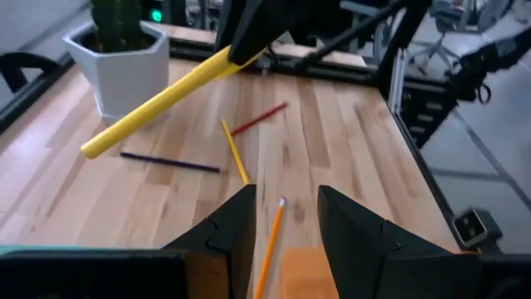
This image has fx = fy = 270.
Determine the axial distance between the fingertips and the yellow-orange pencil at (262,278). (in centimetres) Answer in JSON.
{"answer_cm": 16.0}
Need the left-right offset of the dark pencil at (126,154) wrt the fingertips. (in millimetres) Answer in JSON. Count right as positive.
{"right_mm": -236}
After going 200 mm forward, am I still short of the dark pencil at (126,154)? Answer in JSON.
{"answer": true}
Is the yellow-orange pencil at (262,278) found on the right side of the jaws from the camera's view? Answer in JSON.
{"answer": false}
